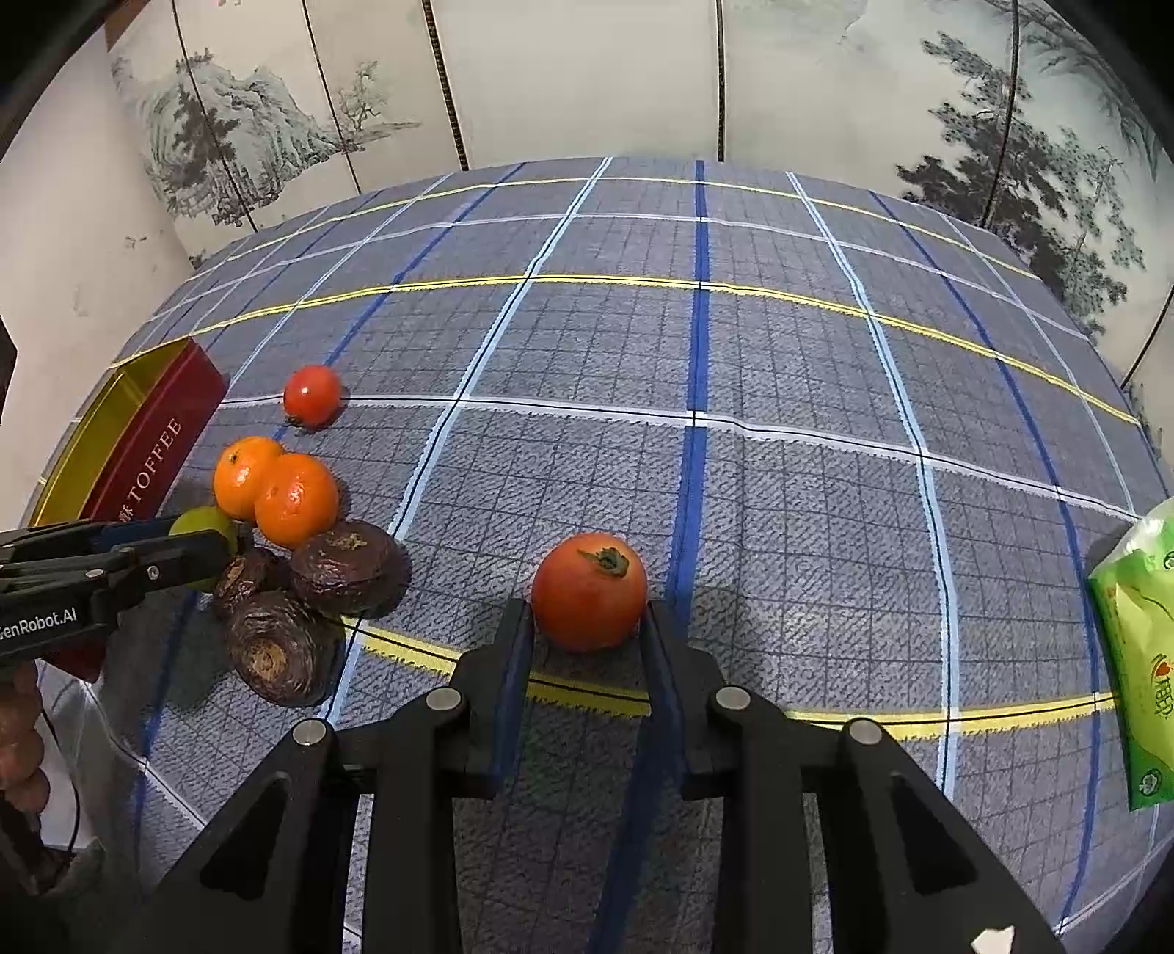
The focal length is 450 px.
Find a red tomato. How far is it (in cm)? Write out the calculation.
Pixel: (588, 594)
Opposite edges: (588, 533), (588, 650)
Size in the image = 650 − 533 = 117 px
True size ≈ 3.0 cm
Distance = focal length × true size / size in the image = 450 × 3.0 / 117 = 11.5 cm
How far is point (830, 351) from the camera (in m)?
0.19
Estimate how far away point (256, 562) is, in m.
0.14
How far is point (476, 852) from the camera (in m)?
0.10
